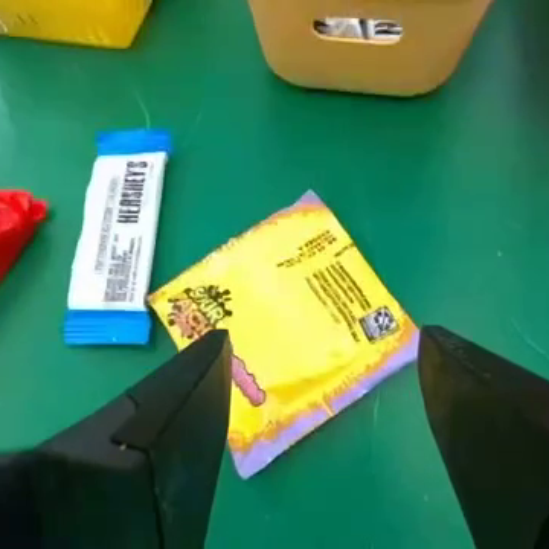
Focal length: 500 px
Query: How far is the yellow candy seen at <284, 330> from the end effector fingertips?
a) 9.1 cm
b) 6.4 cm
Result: b)
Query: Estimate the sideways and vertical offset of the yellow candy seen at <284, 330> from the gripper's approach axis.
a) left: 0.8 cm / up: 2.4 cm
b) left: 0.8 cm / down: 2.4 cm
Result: b)
